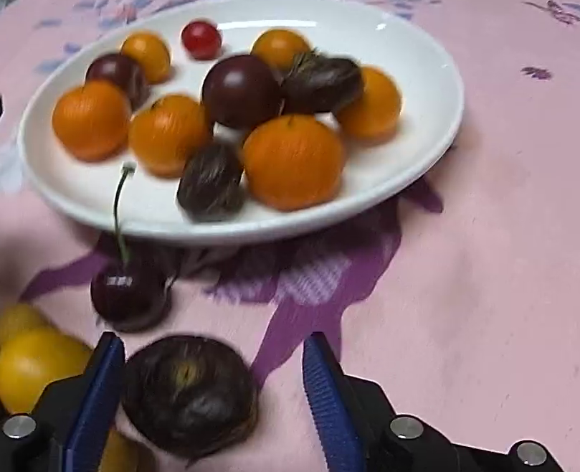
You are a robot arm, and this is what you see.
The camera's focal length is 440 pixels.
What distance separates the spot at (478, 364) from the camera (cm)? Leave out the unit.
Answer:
14.8
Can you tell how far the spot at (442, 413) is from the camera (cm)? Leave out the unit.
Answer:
13.8
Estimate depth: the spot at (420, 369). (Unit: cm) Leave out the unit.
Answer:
15.0
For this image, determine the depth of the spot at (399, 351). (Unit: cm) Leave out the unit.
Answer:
15.6
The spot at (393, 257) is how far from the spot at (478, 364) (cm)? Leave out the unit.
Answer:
5.9
